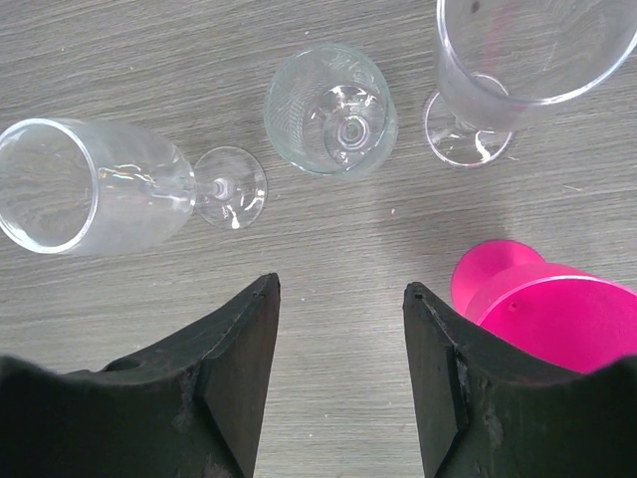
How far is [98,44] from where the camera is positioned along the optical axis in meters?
0.38

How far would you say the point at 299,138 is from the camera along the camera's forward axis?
9.36 inches

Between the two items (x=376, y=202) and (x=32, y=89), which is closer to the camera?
(x=376, y=202)

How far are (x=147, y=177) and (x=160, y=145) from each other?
0.03 m

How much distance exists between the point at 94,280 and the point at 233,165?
0.569 ft

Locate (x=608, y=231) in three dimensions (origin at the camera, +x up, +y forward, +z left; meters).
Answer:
(0.005, 0.294, -0.209)

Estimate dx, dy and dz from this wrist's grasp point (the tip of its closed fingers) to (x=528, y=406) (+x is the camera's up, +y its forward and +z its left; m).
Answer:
(-0.002, -0.102, -0.016)

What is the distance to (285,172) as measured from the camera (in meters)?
0.35

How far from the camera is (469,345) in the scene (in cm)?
8.6

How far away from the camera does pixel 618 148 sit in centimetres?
28.7

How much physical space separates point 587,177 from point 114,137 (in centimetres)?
29.9

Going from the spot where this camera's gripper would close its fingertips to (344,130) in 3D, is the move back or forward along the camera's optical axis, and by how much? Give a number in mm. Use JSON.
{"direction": "forward", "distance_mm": 90}

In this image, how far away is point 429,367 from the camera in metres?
0.10

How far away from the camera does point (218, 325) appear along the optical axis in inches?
3.97

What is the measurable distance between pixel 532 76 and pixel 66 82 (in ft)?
1.26

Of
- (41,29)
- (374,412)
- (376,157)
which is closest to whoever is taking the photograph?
(376,157)

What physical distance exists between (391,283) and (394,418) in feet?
0.37

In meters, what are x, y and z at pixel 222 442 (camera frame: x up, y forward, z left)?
(-0.039, 0.084, 0.018)

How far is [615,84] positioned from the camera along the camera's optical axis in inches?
11.13

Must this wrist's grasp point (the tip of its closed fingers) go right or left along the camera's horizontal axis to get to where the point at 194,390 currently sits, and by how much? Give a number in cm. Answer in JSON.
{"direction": "left", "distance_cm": 2.7}

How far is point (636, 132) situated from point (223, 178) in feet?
1.02

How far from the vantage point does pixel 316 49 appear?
0.22 meters

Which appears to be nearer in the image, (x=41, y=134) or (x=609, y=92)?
(x=41, y=134)

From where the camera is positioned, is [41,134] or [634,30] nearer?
[634,30]

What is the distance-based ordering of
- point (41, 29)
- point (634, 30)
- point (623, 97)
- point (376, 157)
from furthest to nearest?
point (41, 29) > point (623, 97) > point (376, 157) > point (634, 30)

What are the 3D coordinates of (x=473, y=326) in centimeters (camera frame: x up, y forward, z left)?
(-2.0, 9.8, -3.6)

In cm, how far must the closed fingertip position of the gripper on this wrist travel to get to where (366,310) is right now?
20.2
